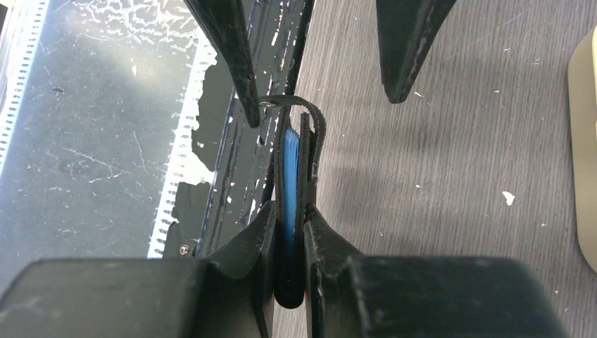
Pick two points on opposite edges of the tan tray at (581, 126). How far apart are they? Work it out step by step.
Real span ≈ 13.7 cm
Opposite edges: (582, 39), (582, 253)
Apparent span = 253 - 39 = 214 px
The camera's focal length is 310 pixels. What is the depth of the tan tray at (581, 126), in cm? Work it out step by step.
Depth = focal length * real span / apparent span = 310 * 13.7 / 214 = 19.8 cm
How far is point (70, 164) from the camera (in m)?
0.409
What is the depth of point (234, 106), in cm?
32.7
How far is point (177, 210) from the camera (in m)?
0.331
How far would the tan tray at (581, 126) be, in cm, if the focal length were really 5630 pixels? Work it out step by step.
Depth = focal length * real span / apparent span = 5630 * 13.7 / 214 = 360.4 cm
